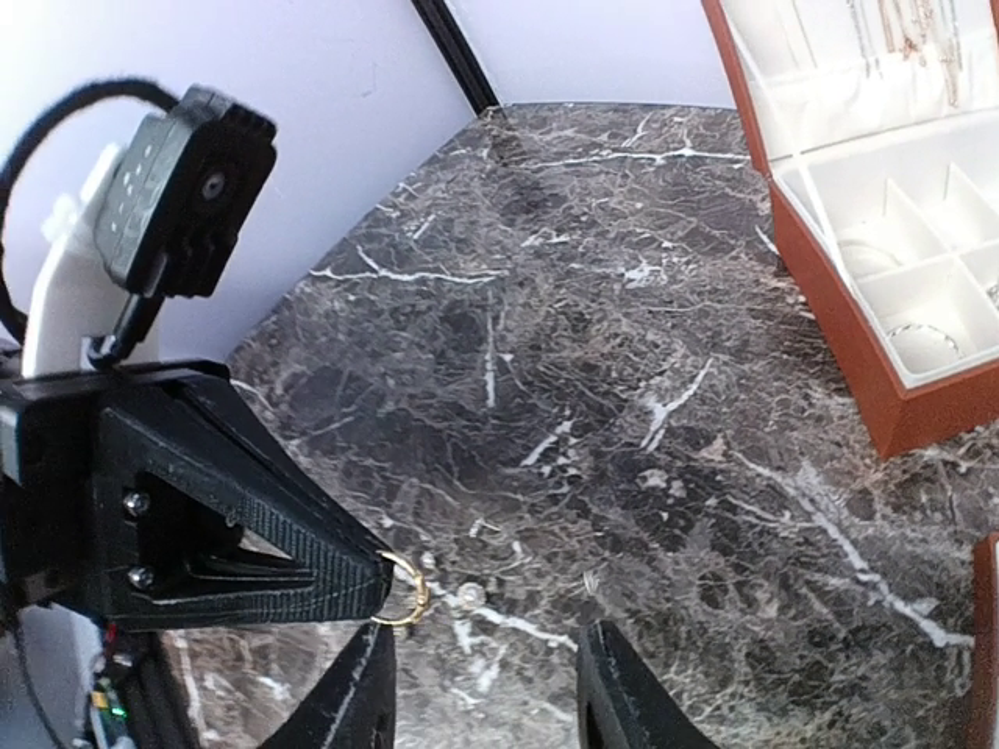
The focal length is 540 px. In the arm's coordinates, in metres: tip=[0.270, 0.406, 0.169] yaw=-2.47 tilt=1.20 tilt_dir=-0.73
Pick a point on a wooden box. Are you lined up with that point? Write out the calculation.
Wooden box: pixel (868, 97)
Spot straight below the gripper: (632, 706)
Error right in the picture ≈ 0.238 m
Error up in the picture ≈ 0.277 m
Picture right, in the arm's axes = (cos(yaw), sin(yaw)) = (cos(-2.47), sin(-2.47)) = (-0.783, -0.622)
Picture up, in the arm's axes = (-sin(yaw), cos(yaw)) = (0.622, -0.783)
Move = error right * picture right + error up * picture up = 0.238 * (-0.783, -0.622) + 0.277 * (0.622, -0.783) = (-0.014, -0.365) m
Target = tip + move = (0.270, 0.406) + (-0.014, -0.365) = (0.256, 0.041) m
Length of the move = sqrt((-0.014)^2 + (-0.365)^2) = 0.365 m
Lined up (within 0.02 m)? 0.365 >= 0.02, so no
